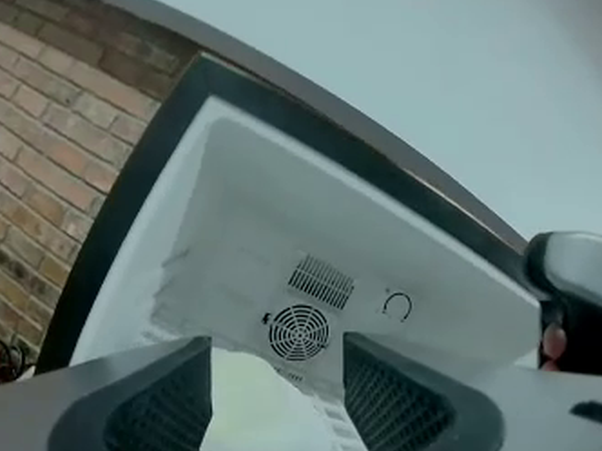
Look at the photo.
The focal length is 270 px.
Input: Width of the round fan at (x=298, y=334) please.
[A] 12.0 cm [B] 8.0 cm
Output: [B] 8.0 cm
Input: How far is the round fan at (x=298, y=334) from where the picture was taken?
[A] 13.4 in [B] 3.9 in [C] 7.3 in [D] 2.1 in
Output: [A] 13.4 in
